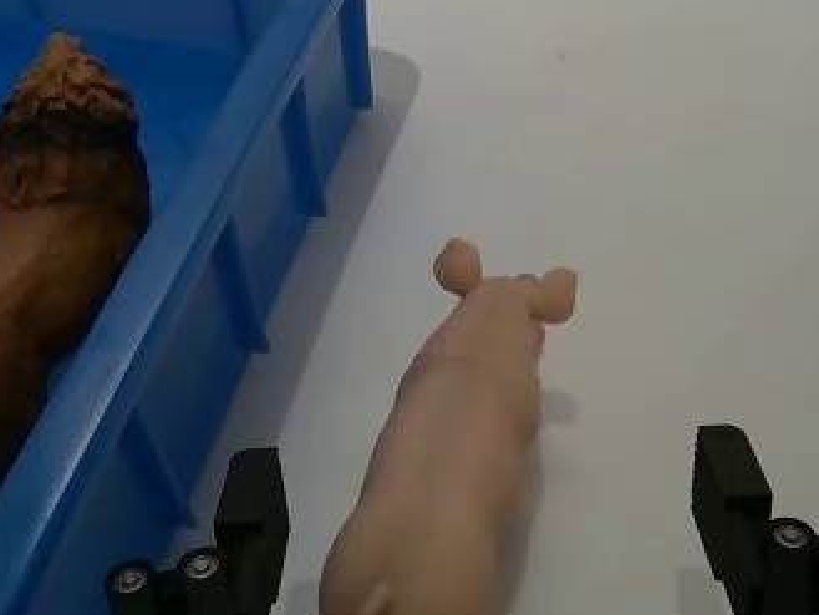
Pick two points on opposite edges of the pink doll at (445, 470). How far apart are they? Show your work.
Real size ≈ 3.0 cm
Edge pixels: (372, 455), (530, 489)
Size in the image = √((530 - 372)² + (489 - 455)²) = 162 px
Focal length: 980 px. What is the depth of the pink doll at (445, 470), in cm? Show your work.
Depth = focal length × real size / size in the image = 980 × 3.0 / 162 = 18.1 cm
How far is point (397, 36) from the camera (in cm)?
32.9
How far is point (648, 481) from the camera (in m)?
0.223
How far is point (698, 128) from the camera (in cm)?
30.3
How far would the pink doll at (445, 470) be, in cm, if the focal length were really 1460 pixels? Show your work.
Depth = focal length × real size / size in the image = 1460 × 3.0 / 162 = 27.0 cm
